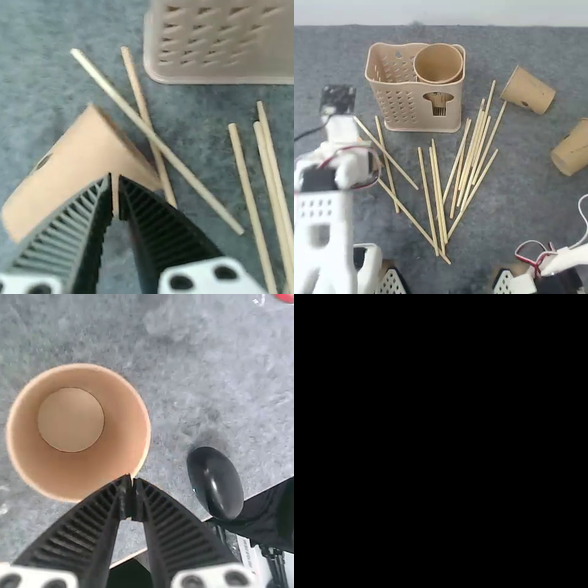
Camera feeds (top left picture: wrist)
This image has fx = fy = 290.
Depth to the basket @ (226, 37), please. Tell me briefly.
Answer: Looking through the camera, the basket @ (226, 37) is about 168 millimeters away.
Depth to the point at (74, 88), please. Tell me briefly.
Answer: Looking through the camera, the point at (74, 88) is about 240 millimeters away.
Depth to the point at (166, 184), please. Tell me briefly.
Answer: Looking through the camera, the point at (166, 184) is about 218 millimeters away.
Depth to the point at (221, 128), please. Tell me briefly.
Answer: Looking through the camera, the point at (221, 128) is about 229 millimeters away.
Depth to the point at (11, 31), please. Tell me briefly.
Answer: Looking through the camera, the point at (11, 31) is about 254 millimeters away.
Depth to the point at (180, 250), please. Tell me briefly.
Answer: Looking through the camera, the point at (180, 250) is about 88 millimeters away.
